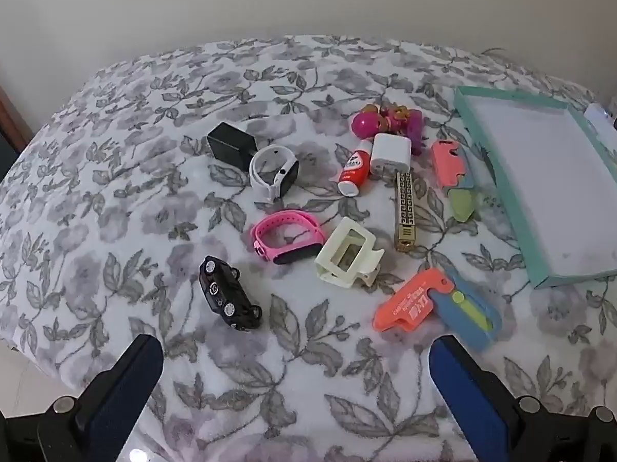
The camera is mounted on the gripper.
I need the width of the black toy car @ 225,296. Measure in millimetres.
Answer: 31 millimetres
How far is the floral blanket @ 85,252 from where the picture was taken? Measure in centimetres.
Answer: 32.3 centimetres
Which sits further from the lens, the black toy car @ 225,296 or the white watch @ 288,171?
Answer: the white watch
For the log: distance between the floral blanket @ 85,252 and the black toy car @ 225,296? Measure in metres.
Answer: 0.219 metres
